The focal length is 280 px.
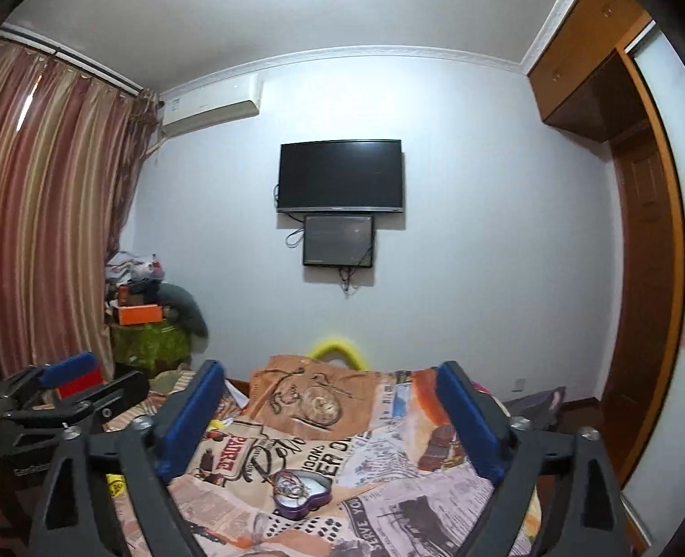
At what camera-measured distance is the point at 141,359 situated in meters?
1.358

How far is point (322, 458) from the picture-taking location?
48.2 cm

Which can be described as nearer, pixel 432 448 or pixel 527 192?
pixel 432 448

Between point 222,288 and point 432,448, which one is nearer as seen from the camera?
point 432,448

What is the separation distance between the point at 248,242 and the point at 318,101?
105.8 centimetres

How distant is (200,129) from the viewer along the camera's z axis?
1.748 m

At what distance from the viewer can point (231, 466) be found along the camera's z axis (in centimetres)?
41.0

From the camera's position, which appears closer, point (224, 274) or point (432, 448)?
point (432, 448)

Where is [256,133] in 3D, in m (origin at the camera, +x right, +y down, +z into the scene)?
(-0.574, -0.999, 1.679)

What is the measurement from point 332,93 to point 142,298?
1789mm

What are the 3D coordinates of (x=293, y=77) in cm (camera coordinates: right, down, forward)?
(-32.9, -145.4, 162.3)

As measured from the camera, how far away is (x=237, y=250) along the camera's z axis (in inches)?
67.82

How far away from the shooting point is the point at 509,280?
1491 millimetres

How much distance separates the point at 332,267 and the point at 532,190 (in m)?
1.385

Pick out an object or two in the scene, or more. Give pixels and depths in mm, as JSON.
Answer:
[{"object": "bedspread", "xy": [428, 480], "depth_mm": 400}]

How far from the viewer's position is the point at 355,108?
1.578m

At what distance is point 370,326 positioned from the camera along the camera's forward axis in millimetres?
1624

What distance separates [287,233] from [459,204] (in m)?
1.047
